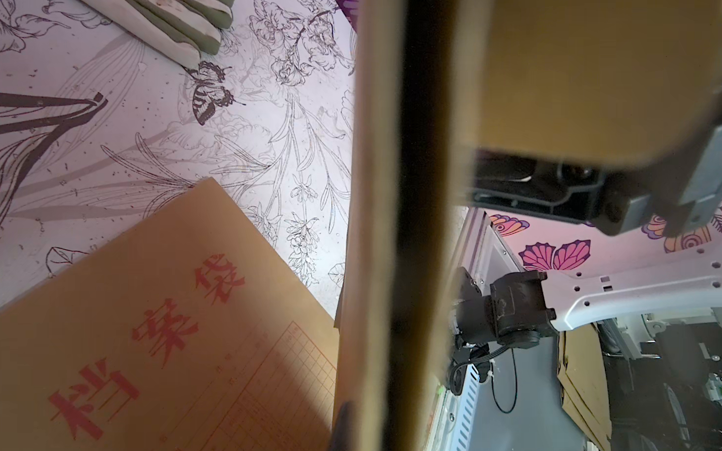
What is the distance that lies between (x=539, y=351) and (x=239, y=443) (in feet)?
2.21

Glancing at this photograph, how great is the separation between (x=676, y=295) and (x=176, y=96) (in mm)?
554

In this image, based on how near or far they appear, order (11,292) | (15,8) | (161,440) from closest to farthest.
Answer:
(11,292), (161,440), (15,8)

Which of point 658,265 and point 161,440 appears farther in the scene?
point 658,265

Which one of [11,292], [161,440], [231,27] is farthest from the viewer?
[231,27]

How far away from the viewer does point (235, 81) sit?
39.4 centimetres

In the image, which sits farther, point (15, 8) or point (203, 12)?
point (203, 12)

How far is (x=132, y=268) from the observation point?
260 mm

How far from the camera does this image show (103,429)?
21.8cm

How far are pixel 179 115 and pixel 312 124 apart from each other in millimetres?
172

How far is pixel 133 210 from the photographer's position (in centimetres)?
27.6

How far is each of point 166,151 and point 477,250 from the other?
547 millimetres

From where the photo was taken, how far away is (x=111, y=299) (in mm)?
245

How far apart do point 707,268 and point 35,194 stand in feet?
1.96

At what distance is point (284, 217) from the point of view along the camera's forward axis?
1.238ft

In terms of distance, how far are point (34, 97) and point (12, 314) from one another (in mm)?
154

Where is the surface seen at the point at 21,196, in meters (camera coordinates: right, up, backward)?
(-0.234, 0.018, -0.232)

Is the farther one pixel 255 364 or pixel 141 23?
pixel 141 23

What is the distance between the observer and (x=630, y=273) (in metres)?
0.38

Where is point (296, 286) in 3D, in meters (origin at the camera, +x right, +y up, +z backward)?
(-0.069, -0.062, -0.355)

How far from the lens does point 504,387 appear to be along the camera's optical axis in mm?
576

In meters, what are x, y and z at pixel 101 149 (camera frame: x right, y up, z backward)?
(-0.212, 0.058, -0.276)

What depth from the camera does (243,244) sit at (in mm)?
330
